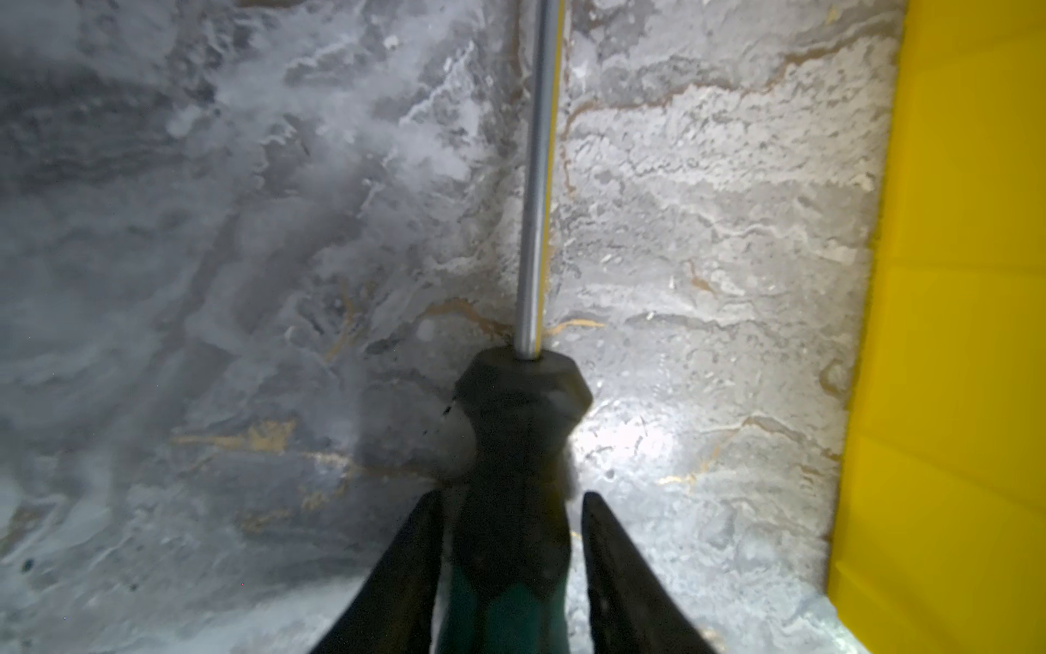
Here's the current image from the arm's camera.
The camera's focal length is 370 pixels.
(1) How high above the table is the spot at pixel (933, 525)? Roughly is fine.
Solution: It's 2 centimetres up.
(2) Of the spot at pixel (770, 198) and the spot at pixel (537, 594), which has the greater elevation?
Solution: It's the spot at pixel (537, 594).
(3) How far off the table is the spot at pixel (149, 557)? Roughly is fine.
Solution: It's 0 centimetres up.
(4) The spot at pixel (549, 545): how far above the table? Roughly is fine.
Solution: Its height is 2 centimetres.
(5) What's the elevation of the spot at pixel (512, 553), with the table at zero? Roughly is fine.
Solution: Its height is 2 centimetres.
